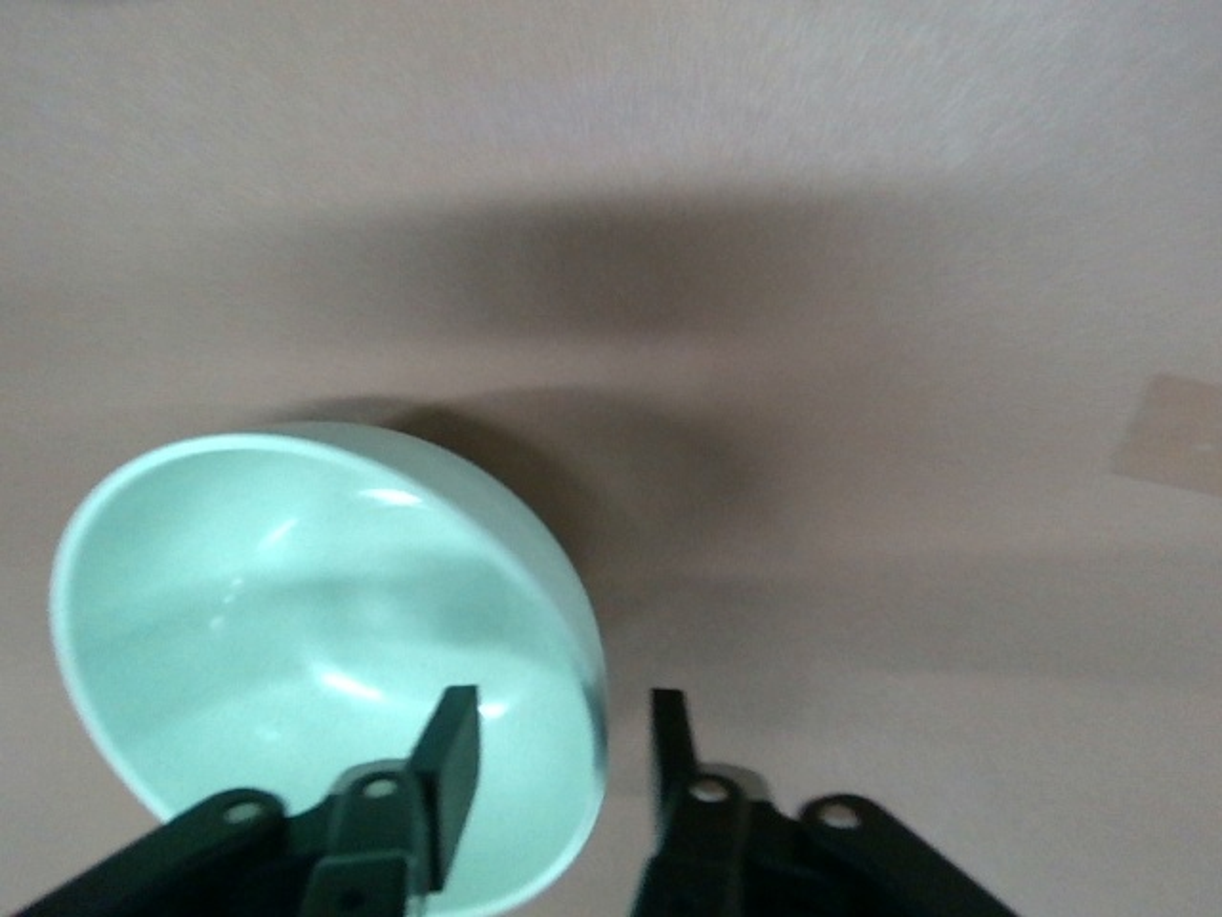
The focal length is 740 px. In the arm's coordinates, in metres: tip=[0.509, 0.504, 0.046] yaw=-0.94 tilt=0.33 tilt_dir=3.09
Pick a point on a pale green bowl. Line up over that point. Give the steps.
Pale green bowl: at (273, 597)
Where the gripper would land: (612, 610)
Gap right in the image ~ -0.098 m
Gap up in the image ~ 0.002 m
Image right, in the arm's axes = (cos(yaw), sin(yaw)) = (cos(-0.94), sin(-0.94)) = (0.590, -0.808)
Image up, in the arm's axes = (-sin(yaw), cos(yaw)) = (0.808, 0.590)
Move = gap right * image right + gap up * image up = -0.098 * (0.590, -0.808) + 0.002 * (0.808, 0.590) = (-0.056, 0.080) m
Goal = tip + move = (0.509, 0.504) + (-0.056, 0.080) = (0.453, 0.584) m
Length of the move = sqrt((-0.056)**2 + 0.080**2) = 0.098 m
Lined up before the move (within 0.02 m)? 0.098 >= 0.02, so no
